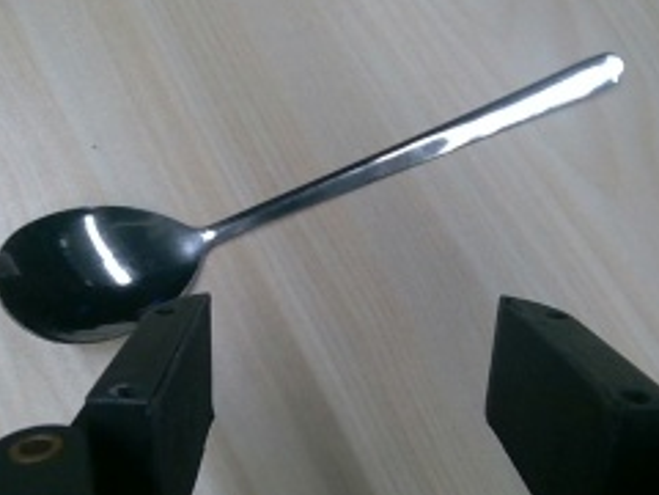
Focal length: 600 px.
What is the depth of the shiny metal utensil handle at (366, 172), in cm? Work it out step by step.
Physical size ≈ 13.5 cm
Endpoints: (207, 241), (621, 64)
Size in pixels = √((621 - 207)² + (241 - 64)²) = 450 px
Distance from the camera = focal length · physical size / size in pixels = 600 · 13.5 / 450 = 18.0 cm
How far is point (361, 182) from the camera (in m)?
0.168
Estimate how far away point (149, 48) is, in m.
0.171
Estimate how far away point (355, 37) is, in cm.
17.5
